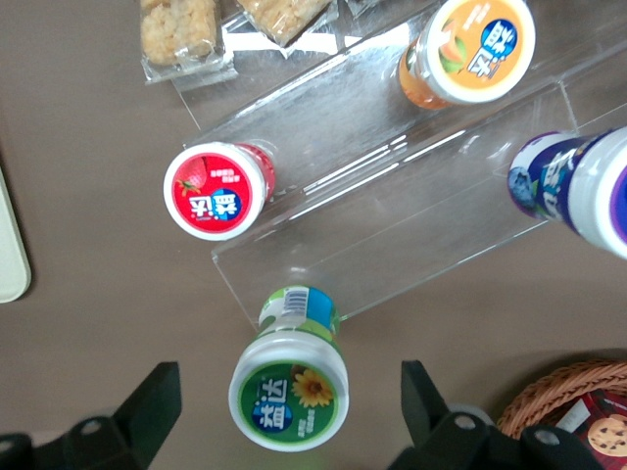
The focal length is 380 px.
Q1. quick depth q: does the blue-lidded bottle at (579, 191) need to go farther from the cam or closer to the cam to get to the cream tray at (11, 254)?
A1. farther

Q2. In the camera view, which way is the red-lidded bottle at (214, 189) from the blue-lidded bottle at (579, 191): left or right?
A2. left

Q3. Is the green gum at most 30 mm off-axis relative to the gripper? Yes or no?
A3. yes

